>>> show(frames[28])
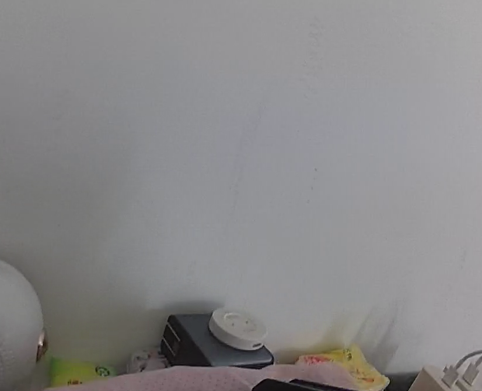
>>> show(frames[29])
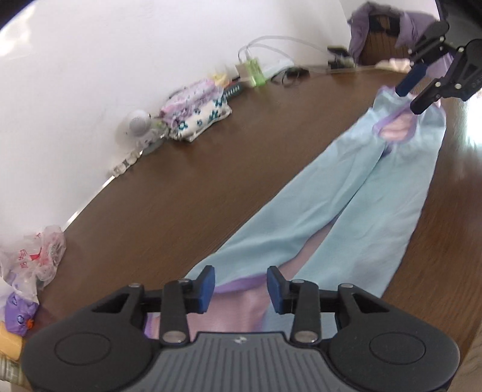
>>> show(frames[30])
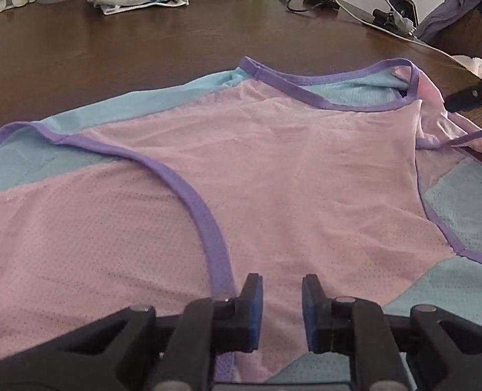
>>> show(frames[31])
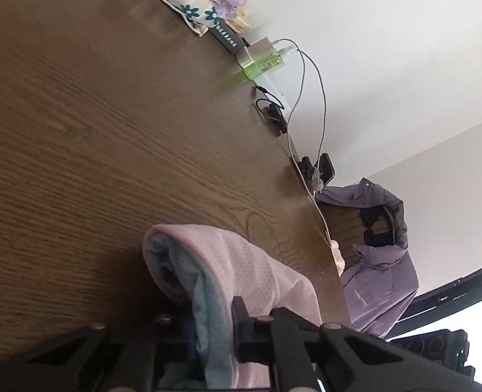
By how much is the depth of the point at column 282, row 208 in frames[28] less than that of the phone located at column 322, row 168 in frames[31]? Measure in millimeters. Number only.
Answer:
381
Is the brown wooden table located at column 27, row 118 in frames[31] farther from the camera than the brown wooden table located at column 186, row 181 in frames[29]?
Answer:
nope
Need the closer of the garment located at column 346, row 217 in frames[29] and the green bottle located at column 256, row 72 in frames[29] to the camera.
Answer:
garment
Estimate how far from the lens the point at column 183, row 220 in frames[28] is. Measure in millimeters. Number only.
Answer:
263
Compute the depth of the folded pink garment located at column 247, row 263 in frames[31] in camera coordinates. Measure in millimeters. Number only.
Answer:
160
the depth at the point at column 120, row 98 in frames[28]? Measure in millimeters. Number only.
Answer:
225
